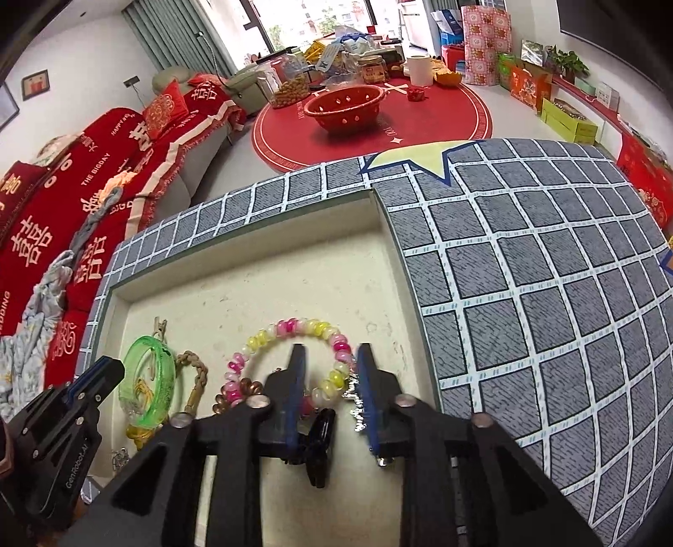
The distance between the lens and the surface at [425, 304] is 5.7 in.
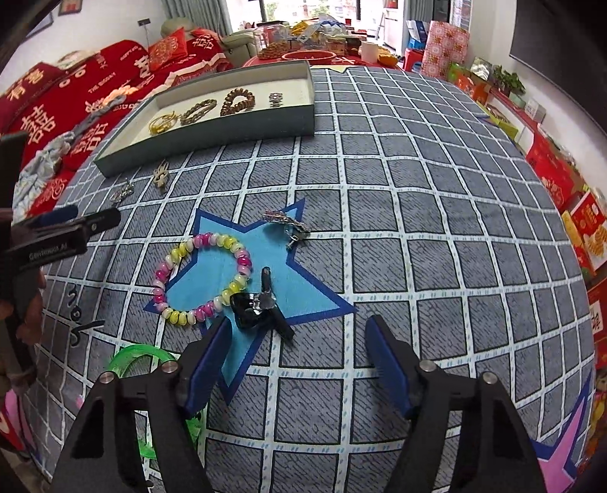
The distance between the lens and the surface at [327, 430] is 3.7 in.
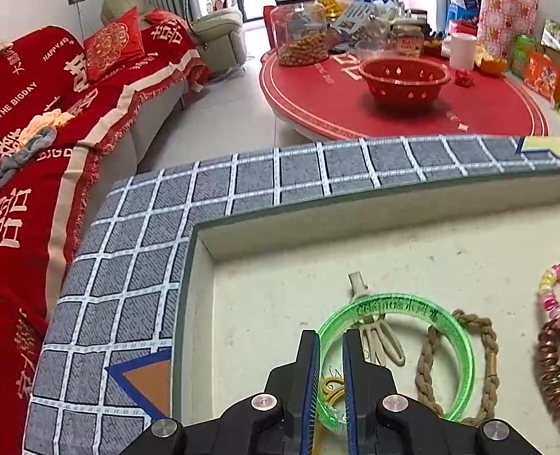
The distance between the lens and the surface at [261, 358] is 6.3 in.
